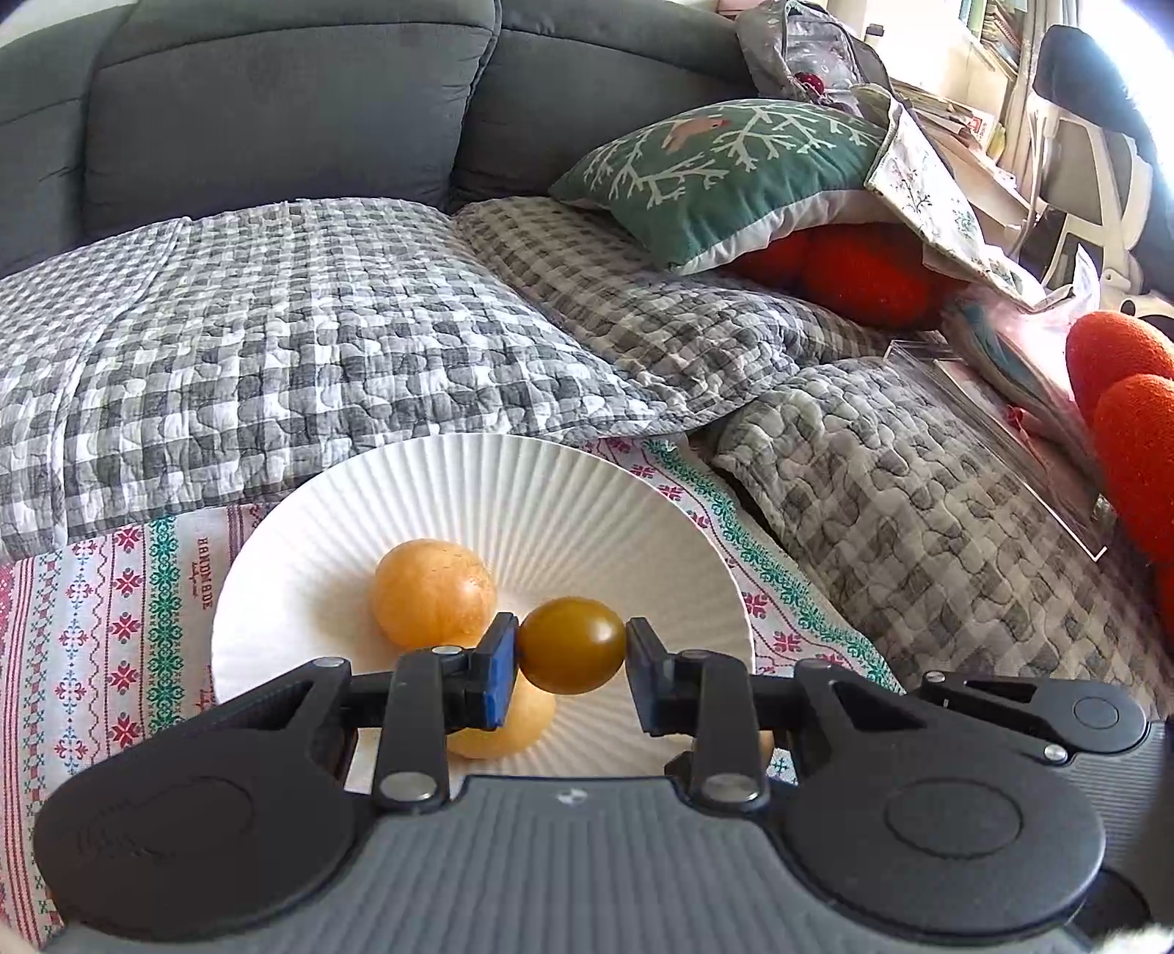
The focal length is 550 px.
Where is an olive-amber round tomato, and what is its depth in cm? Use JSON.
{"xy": [572, 641], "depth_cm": 13.9}
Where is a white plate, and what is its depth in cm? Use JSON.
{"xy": [556, 521], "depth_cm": 26.5}
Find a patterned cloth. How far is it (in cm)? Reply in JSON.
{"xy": [931, 548], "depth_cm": 25.8}
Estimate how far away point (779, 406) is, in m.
0.332
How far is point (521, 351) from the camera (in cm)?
33.1
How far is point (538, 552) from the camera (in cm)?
25.9
